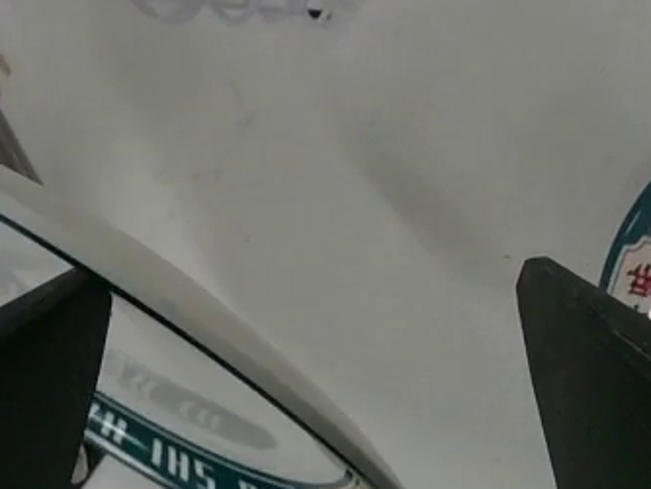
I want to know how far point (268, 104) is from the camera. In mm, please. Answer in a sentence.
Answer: The camera is separated from point (268, 104) by 412 millimeters.
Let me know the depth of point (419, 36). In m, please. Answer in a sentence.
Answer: From the lens, point (419, 36) is about 0.35 meters away.
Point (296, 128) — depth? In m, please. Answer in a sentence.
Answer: The distance between the lens and point (296, 128) is 0.40 meters.
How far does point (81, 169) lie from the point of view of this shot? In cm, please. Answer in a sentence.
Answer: Point (81, 169) is at a depth of 52 centimeters.
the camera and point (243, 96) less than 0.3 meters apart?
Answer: No.
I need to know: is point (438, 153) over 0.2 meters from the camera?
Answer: Yes.
